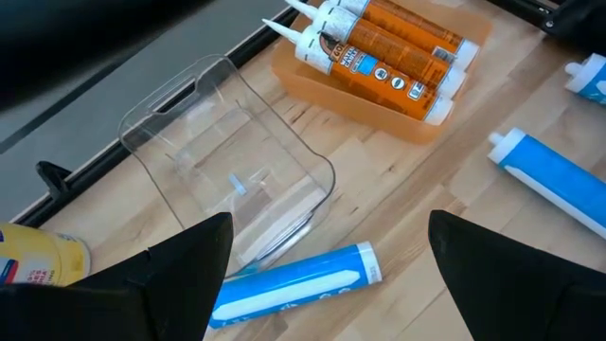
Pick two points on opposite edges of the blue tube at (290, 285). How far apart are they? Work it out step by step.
Real span ≈ 4.5 cm
Edge pixels: (285, 265), (296, 305)
Span in pixels = √((296 - 285)² + (305 - 265)²) = 41 px
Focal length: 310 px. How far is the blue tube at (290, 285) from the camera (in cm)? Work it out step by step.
Distance from the camera = focal length · real span / span in pixels = 310 · 4.5 / 41 = 34.0 cm
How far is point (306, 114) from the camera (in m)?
0.473
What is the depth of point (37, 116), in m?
1.737
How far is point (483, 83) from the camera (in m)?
0.448
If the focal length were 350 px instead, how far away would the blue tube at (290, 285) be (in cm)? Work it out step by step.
Distance from the camera = focal length · real span / span in pixels = 350 · 4.5 / 41 = 38.4 cm
